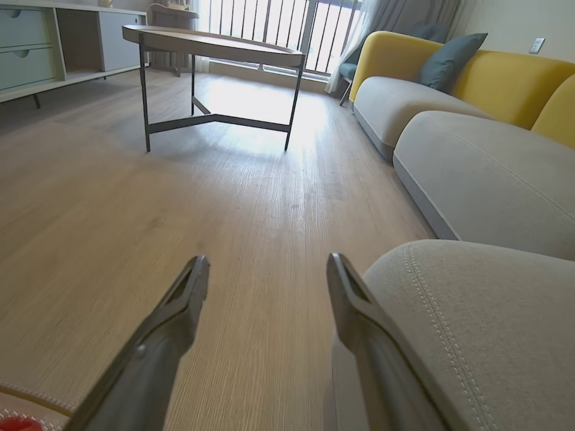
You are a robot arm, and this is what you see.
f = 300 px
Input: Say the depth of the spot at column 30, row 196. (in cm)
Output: 87.1 cm
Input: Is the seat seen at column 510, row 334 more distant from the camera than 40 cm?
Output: No
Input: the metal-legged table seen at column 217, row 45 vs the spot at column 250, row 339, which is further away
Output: The metal-legged table seen at column 217, row 45
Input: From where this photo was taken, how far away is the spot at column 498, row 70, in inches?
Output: 67.5 in
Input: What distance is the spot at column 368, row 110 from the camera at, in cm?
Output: 204.5 cm
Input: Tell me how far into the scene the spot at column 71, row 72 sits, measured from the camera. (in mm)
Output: 1549 mm
